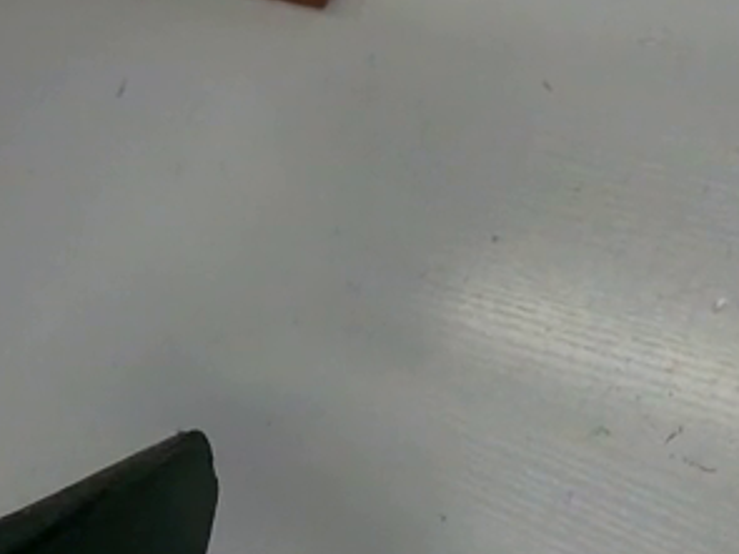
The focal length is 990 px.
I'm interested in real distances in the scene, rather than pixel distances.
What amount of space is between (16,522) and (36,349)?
0.50 m

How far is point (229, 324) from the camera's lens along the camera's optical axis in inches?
20.41

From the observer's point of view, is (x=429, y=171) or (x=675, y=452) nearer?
(x=675, y=452)

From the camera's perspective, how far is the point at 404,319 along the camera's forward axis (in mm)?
460

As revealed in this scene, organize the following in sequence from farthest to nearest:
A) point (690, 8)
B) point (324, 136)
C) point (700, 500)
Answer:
point (324, 136) > point (690, 8) > point (700, 500)

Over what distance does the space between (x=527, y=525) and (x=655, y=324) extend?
9.8 centimetres

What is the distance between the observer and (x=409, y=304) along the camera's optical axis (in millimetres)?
462

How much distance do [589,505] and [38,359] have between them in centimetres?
34.3

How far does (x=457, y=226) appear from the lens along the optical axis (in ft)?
1.51

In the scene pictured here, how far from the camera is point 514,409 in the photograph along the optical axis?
0.42m

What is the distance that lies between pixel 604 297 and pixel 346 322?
0.13 metres

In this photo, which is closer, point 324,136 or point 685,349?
point 685,349

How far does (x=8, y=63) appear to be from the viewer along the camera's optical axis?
0.69 m

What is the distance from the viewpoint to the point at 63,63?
0.65m

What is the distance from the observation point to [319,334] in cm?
48.5

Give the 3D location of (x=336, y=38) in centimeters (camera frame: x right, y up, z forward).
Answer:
(-1.5, 12.4, 53.5)

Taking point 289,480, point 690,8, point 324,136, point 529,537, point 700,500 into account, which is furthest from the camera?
point 324,136

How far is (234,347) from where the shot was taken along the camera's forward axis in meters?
0.51

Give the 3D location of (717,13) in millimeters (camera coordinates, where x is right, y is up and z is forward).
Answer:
(151, 115, 418)

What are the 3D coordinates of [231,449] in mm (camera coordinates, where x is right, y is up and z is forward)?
(-66, -85, 494)

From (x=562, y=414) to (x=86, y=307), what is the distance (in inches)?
11.69

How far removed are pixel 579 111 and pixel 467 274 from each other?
8.9cm
